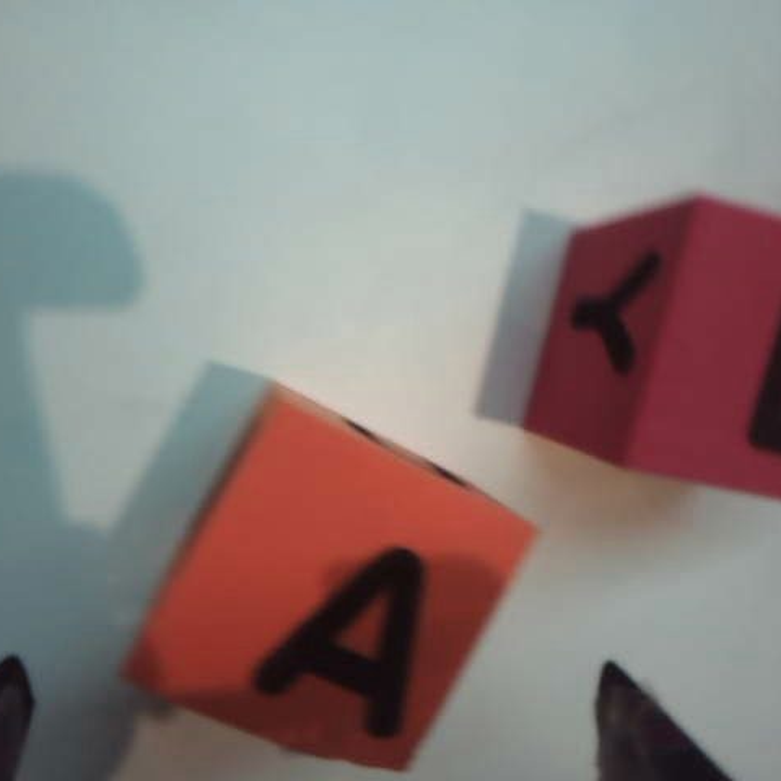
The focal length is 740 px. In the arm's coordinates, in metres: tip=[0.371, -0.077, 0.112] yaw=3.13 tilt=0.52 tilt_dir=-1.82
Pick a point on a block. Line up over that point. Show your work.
Block: at (716, 349)
Where the gripper would land: (302, 620)
Gap right in the image ≈ 0.072 m
Gap up in the image ≈ 0.048 m
Image right, in the arm's axes = (cos(yaw), sin(yaw)) = (cos(3.13), sin(3.13)) = (-1.000, 0.012)
Image up, in the arm's axes = (-sin(yaw), cos(yaw)) = (-0.012, -1.000)
Move = gap right × image right + gap up × image up = 0.072 × (-1.000, 0.012) + 0.048 × (-0.012, -1.000) = (-0.073, -0.047) m
New position = tip + move = (0.371, -0.077) + (-0.073, -0.047) = (0.298, -0.124) m
Distance to move = √((-0.073)² + (-0.047)²) = 0.087 m
Lined up already (within 0.02 m)? 0.087 ≥ 0.02, so no
